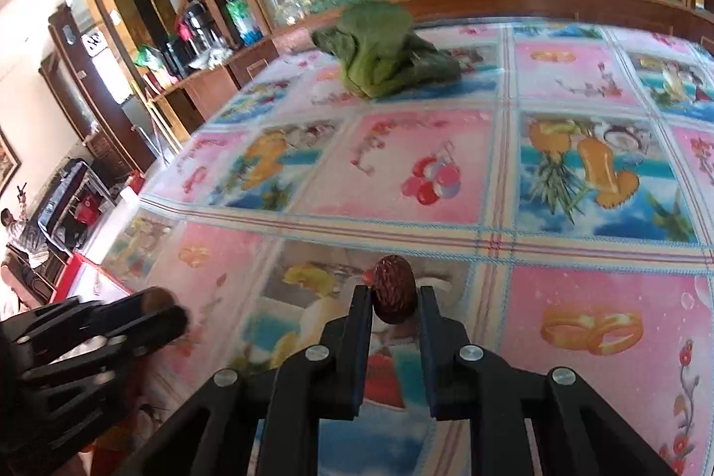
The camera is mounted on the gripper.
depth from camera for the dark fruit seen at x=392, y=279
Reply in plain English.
Roughly 11.6 cm.
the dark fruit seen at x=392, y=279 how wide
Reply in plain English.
1.7 cm or so.
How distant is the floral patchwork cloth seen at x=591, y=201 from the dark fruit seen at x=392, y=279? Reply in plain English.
Approximately 12.8 cm.
